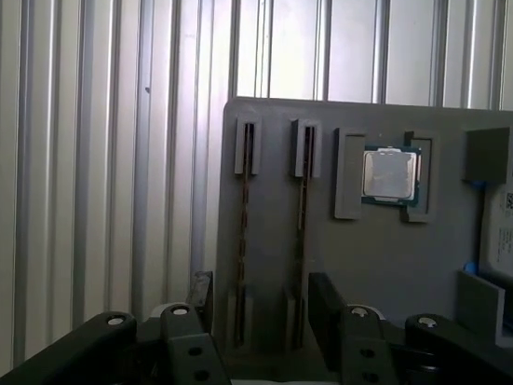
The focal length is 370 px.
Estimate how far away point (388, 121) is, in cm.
23.8
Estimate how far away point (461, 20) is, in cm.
24.4
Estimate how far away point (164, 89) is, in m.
0.24
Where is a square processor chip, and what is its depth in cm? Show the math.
Pixel: (390, 167)
Endpoints: (389, 204), (392, 146)
Span in pixels = √((392 - 389)² + (204 - 146)²) = 58 px
Real span ≈ 3.7 cm
Distance from the camera = focal length · real span / span in pixels = 370 · 3.7 / 58 = 23.6 cm
